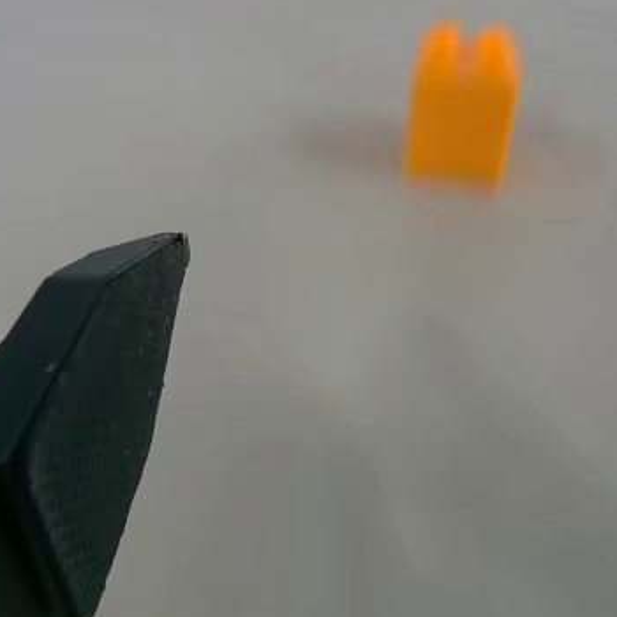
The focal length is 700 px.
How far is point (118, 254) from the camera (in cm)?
8.7
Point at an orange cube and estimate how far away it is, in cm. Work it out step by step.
Pixel: (460, 103)
Edge pixels: (452, 183), (471, 36)
Span in pixels = sqrt((471 - 452)^2 + (183 - 36)^2) = 148 px
True span ≈ 5.1 cm
Depth = focal length * true span / span in pixels = 700 * 5.1 / 148 = 24.1 cm
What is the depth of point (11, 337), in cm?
6.6
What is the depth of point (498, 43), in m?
0.23
